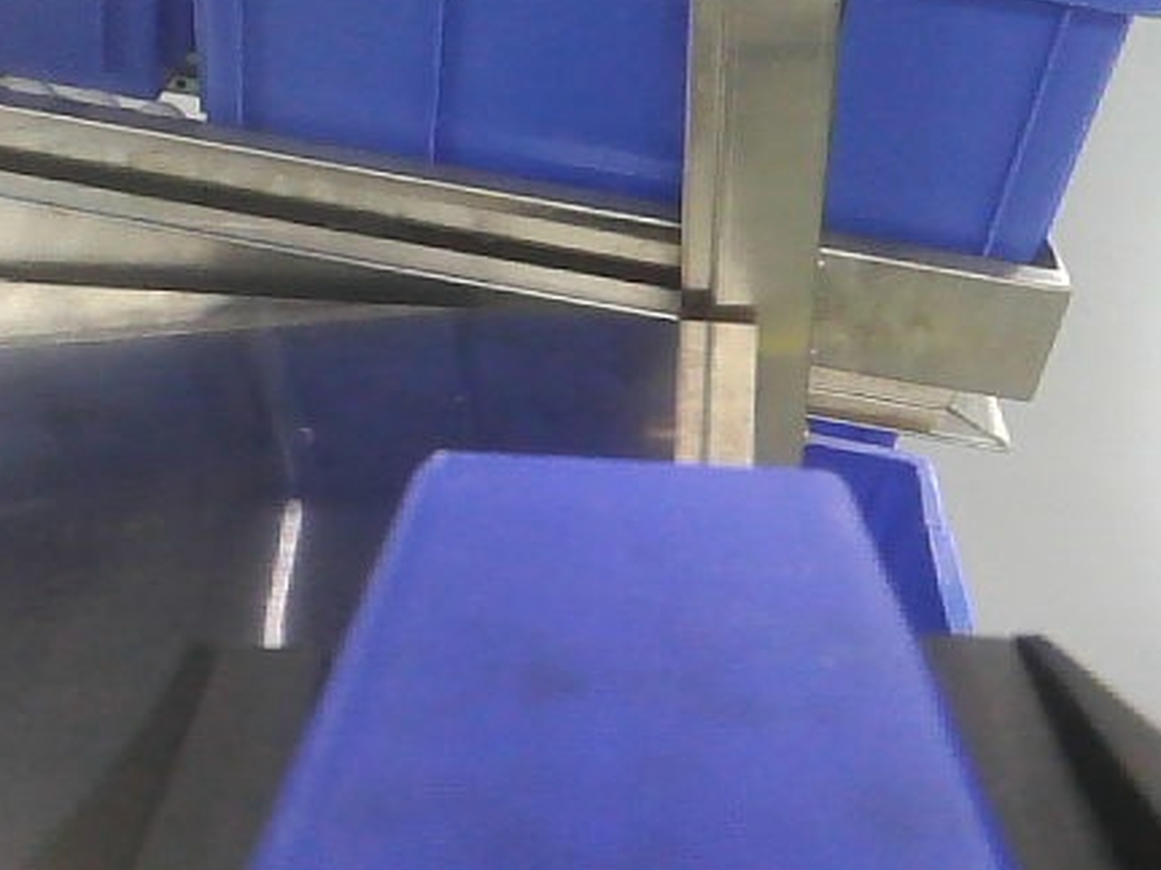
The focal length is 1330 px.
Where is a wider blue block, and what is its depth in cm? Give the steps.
Pixel: (631, 795)
Opposite edges: (300, 756), (960, 756)
Apparent size = 960 - 300 = 660 px
Actual size ≈ 3.9 cm
Distance from the camera = focal length × actual size / apparent size = 1330 × 3.9 / 660 = 7.9 cm
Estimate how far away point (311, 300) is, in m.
0.64
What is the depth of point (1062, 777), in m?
0.10
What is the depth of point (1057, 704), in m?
0.10
